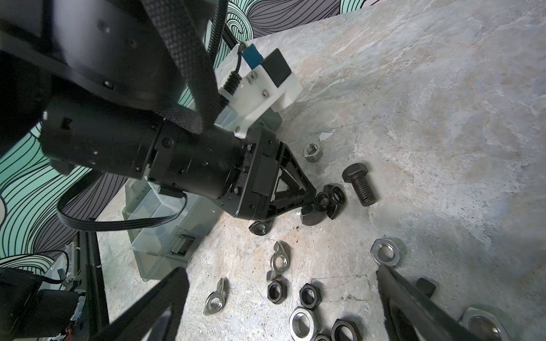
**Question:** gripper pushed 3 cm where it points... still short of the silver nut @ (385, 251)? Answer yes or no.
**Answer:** Yes

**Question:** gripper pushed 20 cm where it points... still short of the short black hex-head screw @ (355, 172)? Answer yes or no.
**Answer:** No

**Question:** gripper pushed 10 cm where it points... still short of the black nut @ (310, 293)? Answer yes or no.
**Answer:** No

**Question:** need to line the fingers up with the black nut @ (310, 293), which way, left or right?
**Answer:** Right

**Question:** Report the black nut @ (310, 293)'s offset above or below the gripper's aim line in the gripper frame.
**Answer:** Down: 9.6 cm

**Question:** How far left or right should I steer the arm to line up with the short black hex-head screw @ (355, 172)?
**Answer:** Right: 8.1 cm

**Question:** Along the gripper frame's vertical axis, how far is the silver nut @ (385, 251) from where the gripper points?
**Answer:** Down: 5.0 cm

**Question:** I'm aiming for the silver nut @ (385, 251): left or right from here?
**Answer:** Right

